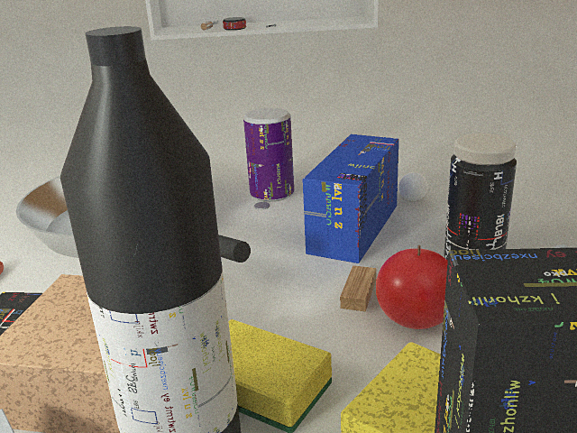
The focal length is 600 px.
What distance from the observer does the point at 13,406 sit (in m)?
0.479

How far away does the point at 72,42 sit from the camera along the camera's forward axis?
2200mm

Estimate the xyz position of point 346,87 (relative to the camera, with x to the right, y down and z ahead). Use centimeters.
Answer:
(13.9, -30.9, 143.5)

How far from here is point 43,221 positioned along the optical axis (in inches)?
32.19

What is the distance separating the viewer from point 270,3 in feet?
7.596

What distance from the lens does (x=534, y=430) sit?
297 mm

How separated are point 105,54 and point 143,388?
0.675 ft

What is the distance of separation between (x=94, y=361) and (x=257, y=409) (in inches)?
5.19

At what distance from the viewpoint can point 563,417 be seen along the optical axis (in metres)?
0.293

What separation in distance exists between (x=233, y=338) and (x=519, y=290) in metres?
0.297

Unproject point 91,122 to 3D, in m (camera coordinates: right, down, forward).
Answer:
(-0.108, -0.052, 0.331)

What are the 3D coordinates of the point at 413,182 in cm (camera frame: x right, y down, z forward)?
(17.1, -4.6, 82.0)

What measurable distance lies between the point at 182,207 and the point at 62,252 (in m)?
0.460

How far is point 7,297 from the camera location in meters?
0.596

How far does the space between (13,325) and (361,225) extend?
1.210 ft

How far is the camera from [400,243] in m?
0.738

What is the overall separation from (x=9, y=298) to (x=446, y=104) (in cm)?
95.9

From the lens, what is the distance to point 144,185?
0.327 m
